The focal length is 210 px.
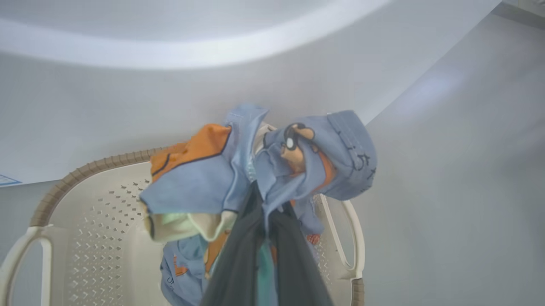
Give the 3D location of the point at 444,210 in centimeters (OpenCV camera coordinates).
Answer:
(38.2, 14.1, 44.9)

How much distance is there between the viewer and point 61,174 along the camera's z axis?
0.23 m

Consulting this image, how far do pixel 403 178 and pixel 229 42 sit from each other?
46.4 cm

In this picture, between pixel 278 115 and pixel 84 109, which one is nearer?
pixel 84 109

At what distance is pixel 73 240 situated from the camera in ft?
0.67

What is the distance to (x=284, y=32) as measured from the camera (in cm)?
16.3

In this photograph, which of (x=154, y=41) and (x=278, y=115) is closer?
(x=154, y=41)

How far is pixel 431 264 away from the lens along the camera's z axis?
1.251 feet

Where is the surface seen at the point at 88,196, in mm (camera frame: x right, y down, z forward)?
(-185, 50, 203)

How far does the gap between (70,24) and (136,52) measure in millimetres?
39

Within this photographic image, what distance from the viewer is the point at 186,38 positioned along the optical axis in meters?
0.15

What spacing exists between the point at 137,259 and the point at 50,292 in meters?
0.11

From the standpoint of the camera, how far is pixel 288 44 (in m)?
0.17

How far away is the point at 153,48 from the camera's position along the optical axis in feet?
0.49

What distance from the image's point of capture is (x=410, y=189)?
1.468 feet

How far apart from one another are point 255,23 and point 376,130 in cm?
43.9

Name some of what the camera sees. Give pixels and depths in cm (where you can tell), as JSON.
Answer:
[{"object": "clothes", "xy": [238, 174]}, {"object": "basket", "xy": [85, 237], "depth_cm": 22.1}]
